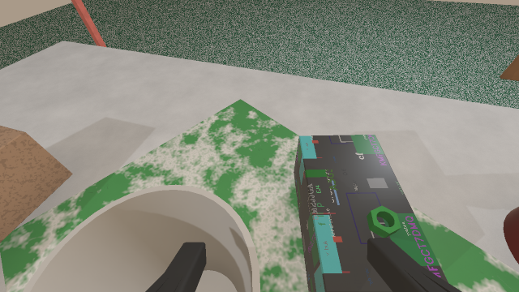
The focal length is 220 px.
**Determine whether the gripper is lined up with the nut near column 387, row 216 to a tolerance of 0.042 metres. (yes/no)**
no

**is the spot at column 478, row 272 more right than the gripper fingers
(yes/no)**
yes

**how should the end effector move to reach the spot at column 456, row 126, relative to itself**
right 0.245 metres, up 0.054 metres and forward 0.198 metres

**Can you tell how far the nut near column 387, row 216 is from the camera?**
0.144 metres

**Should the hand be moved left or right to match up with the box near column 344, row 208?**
right

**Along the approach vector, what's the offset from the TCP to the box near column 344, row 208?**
0.056 metres

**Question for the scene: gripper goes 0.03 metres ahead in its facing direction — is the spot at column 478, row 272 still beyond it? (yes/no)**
yes

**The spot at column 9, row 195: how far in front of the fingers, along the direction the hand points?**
0.104 metres

